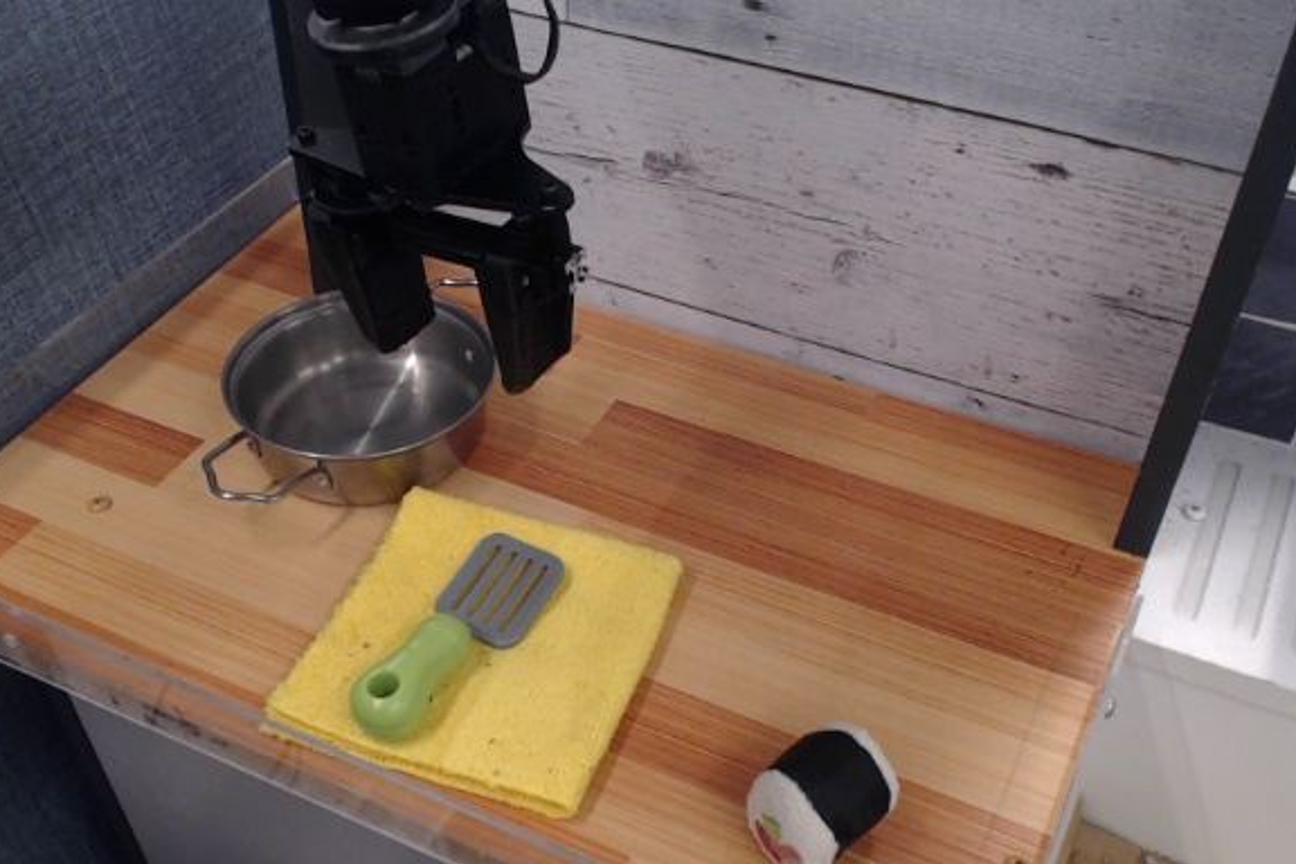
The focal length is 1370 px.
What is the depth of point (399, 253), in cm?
43.1
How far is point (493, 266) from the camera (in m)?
0.38
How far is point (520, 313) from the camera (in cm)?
38.5
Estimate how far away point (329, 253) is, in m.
0.42
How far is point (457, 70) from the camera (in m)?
0.37
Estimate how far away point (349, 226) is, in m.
0.41
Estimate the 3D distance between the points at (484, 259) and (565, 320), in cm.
3.8
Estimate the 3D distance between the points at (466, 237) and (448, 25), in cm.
6.1
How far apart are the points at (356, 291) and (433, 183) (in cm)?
6.0
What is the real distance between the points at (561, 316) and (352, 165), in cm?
7.4
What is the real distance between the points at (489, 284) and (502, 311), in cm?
0.9
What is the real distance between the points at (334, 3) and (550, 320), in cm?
10.8
